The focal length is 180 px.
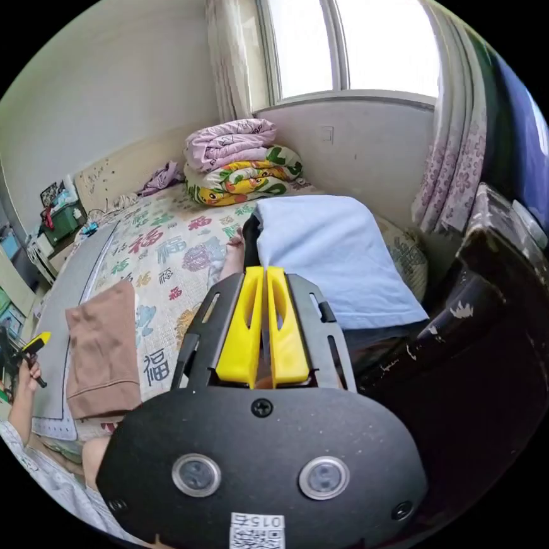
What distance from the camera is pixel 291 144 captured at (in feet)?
4.291

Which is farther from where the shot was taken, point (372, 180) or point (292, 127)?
point (292, 127)

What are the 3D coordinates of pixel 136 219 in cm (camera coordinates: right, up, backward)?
(-126.4, 51.2, -129.0)

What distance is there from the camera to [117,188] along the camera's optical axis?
5.633ft

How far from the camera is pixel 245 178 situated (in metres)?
1.106

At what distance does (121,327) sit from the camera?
1.340 feet

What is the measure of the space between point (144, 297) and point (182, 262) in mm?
231

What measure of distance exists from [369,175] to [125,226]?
1945mm

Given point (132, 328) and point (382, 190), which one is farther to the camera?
point (382, 190)

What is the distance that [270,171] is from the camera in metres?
1.208

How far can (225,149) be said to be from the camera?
980mm

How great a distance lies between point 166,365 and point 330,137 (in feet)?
4.840

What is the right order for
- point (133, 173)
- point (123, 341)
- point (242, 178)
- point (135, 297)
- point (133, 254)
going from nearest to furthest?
point (123, 341)
point (135, 297)
point (133, 254)
point (242, 178)
point (133, 173)

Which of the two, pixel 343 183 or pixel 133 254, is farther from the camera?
pixel 343 183

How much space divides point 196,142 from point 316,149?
0.852 meters

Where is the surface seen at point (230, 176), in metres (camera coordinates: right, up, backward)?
(-0.284, 0.646, -1.053)

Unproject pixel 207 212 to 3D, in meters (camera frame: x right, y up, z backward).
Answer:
(-0.448, 0.418, -1.110)

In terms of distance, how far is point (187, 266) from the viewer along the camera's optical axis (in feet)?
2.328

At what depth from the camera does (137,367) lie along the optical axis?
37.4 centimetres

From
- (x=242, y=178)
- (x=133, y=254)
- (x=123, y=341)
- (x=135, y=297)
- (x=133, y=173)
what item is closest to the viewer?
(x=123, y=341)

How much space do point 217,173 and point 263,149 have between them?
0.401 m

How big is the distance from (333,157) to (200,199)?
99.4cm

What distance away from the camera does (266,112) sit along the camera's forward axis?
4.091ft
